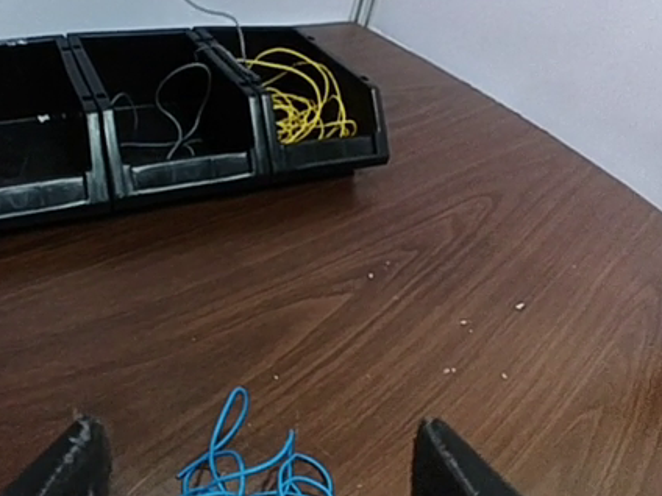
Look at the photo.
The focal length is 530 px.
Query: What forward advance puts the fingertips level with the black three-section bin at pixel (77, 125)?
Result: Roughly 282 millimeters.
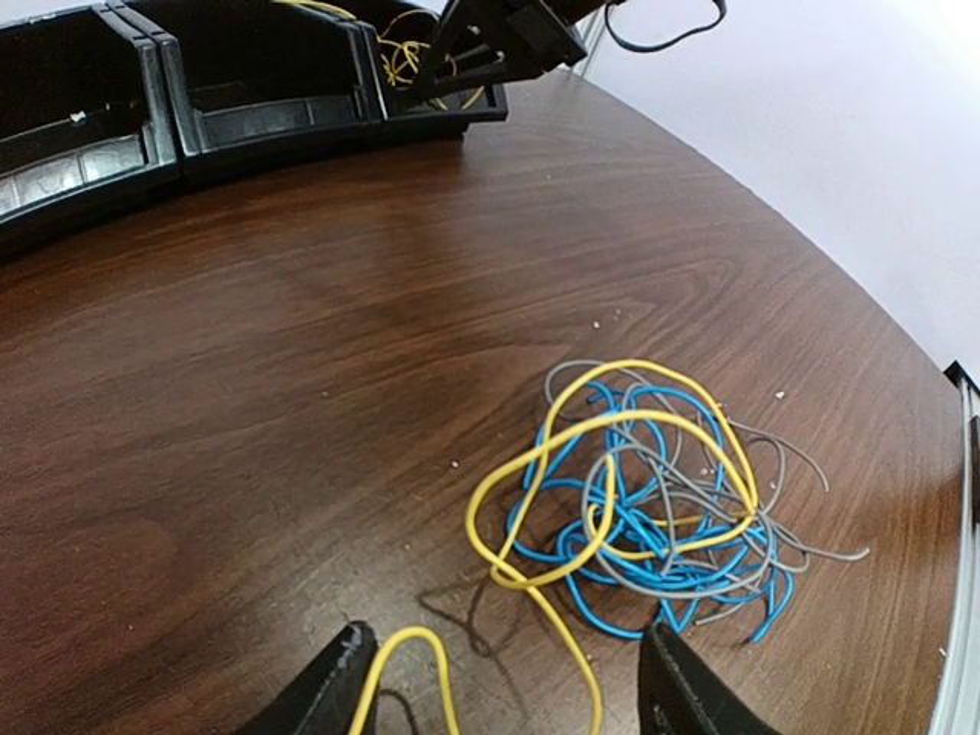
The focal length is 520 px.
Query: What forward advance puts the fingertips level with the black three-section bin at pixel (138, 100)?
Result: Roughly 143 millimeters.
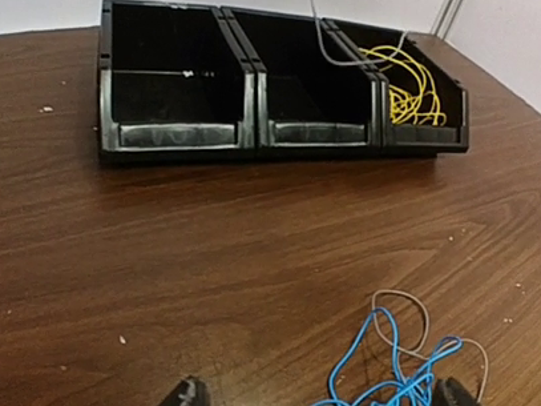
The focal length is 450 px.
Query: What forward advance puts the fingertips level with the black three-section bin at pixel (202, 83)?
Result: Roughly 388 millimeters.
